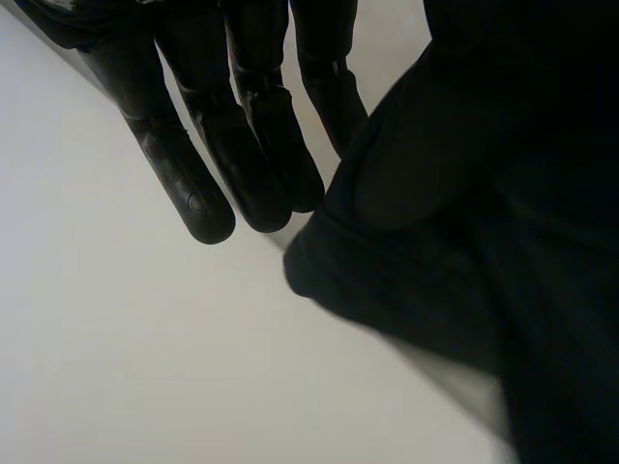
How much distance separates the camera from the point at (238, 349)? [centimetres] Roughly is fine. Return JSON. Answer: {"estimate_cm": 60}
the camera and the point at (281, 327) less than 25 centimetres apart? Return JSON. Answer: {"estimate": false}
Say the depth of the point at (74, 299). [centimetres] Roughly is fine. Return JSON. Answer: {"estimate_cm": 60}
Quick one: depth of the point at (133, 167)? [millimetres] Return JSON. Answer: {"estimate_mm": 601}
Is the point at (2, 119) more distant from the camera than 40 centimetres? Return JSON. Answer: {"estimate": true}
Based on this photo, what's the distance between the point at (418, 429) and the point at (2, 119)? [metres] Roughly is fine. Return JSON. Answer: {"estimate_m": 0.82}
